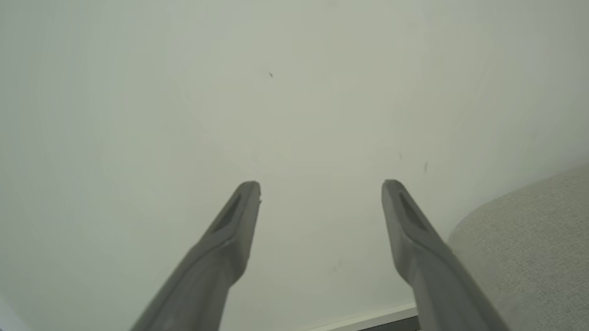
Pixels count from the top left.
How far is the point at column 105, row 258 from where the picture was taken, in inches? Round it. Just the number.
28
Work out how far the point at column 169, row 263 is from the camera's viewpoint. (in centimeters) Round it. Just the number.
67
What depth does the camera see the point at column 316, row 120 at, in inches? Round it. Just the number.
20
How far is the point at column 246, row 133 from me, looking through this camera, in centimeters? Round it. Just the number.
54
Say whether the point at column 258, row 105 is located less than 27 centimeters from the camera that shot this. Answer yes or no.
No
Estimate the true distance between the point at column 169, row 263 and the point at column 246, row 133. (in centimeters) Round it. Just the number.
34
